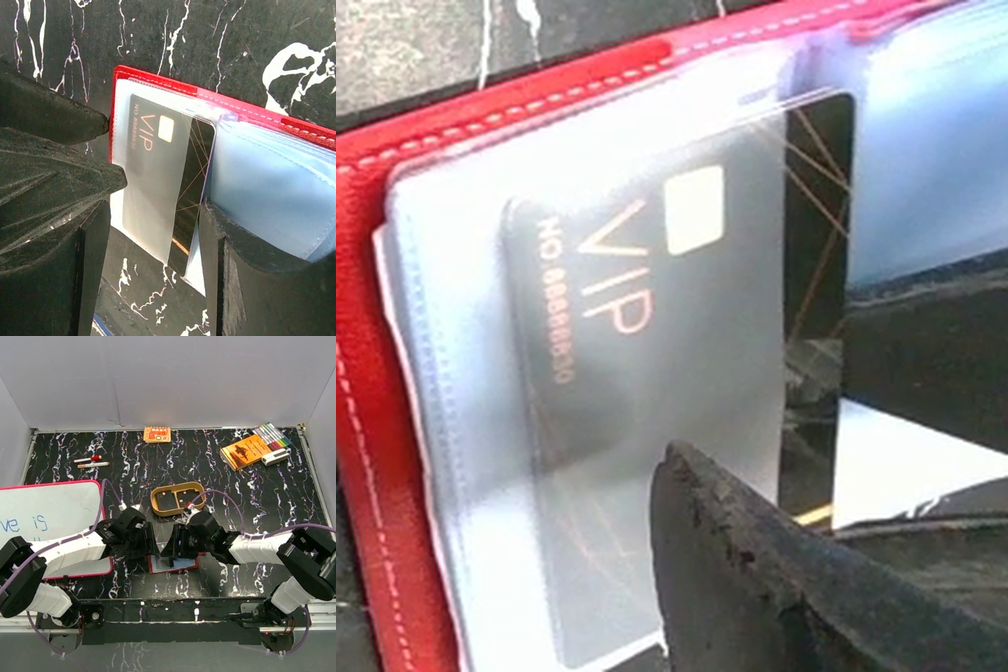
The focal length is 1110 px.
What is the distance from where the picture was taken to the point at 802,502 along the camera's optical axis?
194 mm

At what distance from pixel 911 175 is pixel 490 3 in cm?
7.4

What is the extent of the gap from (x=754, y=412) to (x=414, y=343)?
59 millimetres

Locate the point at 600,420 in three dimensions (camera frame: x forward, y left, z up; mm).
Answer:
(162, 11, -12)

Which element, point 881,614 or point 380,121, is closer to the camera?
point 881,614

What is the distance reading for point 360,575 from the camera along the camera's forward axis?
6.44 inches

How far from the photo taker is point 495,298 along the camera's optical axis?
0.14 meters

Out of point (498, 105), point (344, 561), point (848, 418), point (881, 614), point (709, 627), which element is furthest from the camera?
point (848, 418)

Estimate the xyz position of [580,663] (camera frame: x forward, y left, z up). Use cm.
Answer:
(18.4, 1.6, -5.4)

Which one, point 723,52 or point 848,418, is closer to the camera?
point 723,52

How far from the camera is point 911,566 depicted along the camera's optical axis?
137mm

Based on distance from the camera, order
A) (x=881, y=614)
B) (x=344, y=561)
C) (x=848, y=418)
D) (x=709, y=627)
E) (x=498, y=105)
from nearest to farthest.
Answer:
1. (x=881, y=614)
2. (x=709, y=627)
3. (x=498, y=105)
4. (x=344, y=561)
5. (x=848, y=418)

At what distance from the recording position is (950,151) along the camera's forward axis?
0.18 meters

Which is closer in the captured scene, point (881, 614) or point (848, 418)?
point (881, 614)

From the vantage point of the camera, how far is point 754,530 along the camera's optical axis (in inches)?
4.24

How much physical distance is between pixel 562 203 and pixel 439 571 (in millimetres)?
63

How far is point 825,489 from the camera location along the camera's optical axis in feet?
0.65

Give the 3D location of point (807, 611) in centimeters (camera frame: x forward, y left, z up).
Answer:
(8.8, -1.0, -2.1)

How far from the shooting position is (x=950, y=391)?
181mm

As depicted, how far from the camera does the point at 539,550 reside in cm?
16.7

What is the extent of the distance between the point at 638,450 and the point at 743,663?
0.230ft

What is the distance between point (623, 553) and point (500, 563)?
2.1cm

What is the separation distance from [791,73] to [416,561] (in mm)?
90
